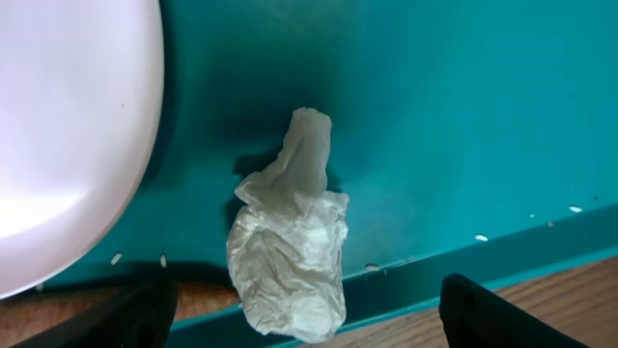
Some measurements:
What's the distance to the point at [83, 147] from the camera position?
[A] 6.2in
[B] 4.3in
B

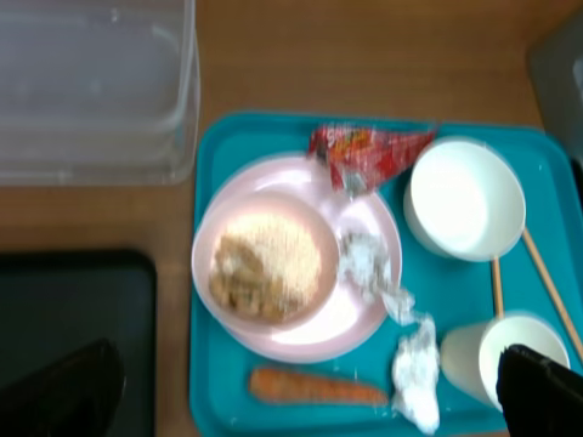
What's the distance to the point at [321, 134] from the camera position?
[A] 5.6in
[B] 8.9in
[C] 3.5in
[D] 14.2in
D

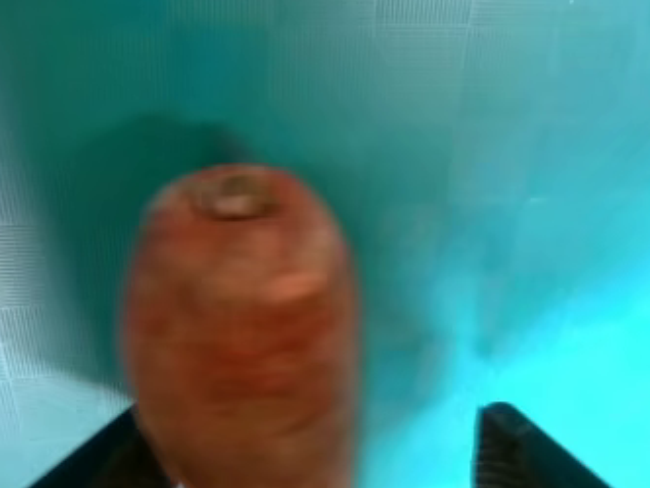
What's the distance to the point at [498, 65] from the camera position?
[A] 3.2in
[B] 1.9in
A

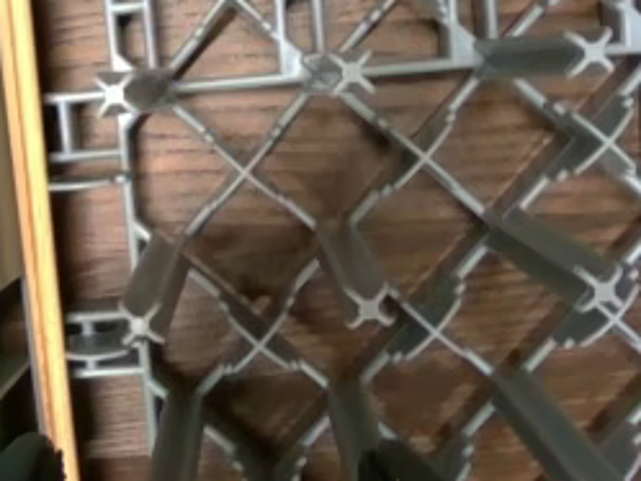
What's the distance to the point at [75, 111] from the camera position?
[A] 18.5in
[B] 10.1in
B

